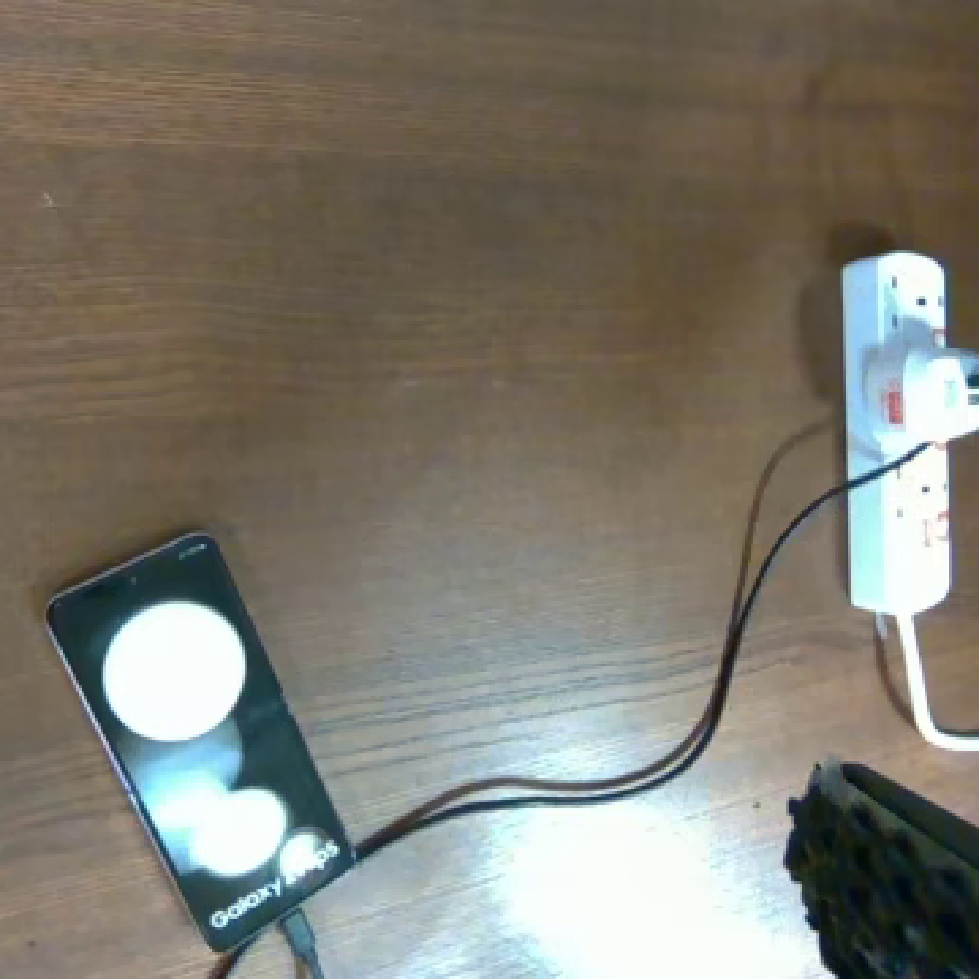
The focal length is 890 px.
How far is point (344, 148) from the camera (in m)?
0.382
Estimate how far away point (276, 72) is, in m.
0.368
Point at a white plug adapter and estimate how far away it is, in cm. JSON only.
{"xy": [915, 406], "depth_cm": 46.5}
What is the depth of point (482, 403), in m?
0.415
